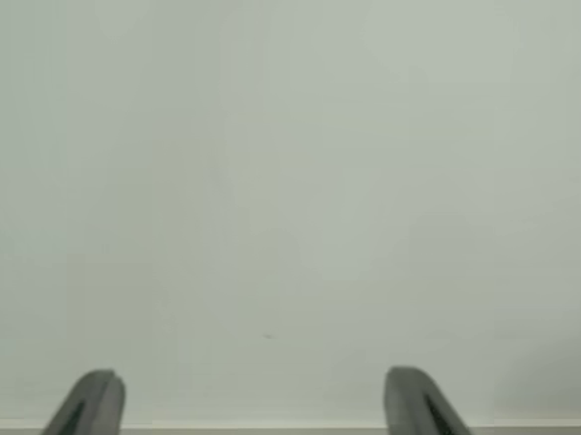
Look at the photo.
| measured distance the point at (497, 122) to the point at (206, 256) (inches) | 12.1 |
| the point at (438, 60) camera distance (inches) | 24.8 |
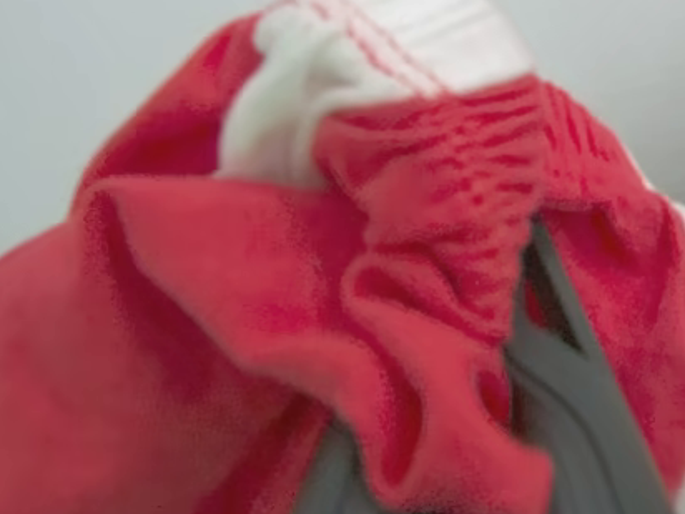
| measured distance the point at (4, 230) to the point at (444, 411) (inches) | 22.2 |
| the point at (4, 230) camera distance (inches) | 22.9 |
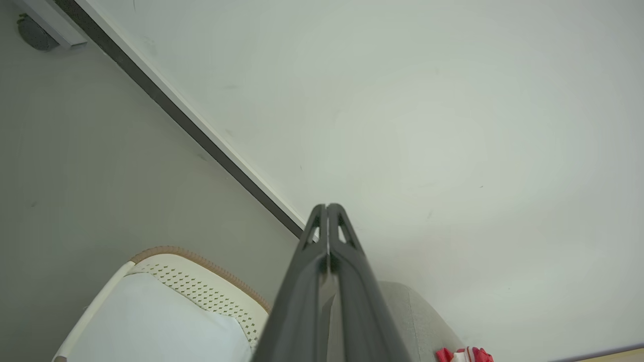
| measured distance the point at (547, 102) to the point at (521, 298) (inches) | 32.1 |
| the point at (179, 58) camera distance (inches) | 22.3 |
